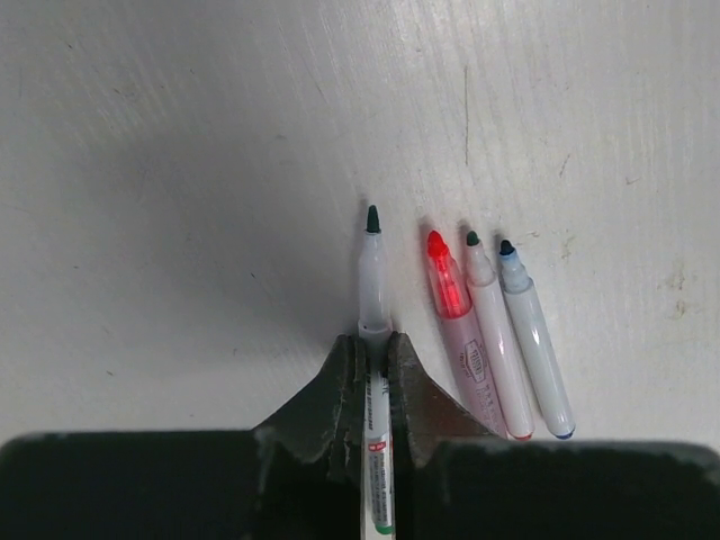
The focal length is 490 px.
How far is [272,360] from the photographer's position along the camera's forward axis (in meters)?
0.144

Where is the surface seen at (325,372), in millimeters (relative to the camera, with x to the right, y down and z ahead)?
(-7, 22, 104)

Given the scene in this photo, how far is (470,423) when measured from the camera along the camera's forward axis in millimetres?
79

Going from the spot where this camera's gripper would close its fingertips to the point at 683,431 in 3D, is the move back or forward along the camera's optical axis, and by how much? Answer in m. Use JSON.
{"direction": "forward", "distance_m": 0.033}

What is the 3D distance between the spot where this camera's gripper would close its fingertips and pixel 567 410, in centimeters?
7.0

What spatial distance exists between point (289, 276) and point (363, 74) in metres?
0.054

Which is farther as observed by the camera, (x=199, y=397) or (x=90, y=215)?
(x=199, y=397)

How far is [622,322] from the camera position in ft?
0.491

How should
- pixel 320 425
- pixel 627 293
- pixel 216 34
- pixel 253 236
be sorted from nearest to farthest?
pixel 320 425
pixel 216 34
pixel 253 236
pixel 627 293

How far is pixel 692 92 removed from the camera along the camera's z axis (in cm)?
11.4

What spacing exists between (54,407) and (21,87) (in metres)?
0.092

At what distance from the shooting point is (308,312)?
13.7 cm

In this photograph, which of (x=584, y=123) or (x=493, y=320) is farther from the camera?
(x=493, y=320)

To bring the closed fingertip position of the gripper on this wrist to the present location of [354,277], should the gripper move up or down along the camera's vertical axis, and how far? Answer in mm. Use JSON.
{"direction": "up", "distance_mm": 18}

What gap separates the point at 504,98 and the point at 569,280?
0.058 metres

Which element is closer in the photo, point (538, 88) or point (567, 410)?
point (538, 88)

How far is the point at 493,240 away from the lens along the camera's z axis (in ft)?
0.428

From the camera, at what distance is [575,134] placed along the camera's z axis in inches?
4.60

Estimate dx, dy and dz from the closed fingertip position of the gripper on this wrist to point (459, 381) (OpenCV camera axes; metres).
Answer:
(0.025, 0.015, 0.002)

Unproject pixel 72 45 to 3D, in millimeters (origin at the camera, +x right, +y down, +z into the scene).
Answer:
(-57, -44, 99)

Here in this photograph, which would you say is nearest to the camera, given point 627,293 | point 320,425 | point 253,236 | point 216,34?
point 320,425

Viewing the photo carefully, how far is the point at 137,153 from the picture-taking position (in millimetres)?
111

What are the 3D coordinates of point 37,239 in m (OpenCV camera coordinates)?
(-0.076, -0.007, 0.119)

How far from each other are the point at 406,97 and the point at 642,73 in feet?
0.185

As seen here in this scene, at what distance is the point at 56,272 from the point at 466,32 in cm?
11.2

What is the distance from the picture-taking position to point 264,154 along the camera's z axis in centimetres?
11.3

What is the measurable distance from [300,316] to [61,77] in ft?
0.253
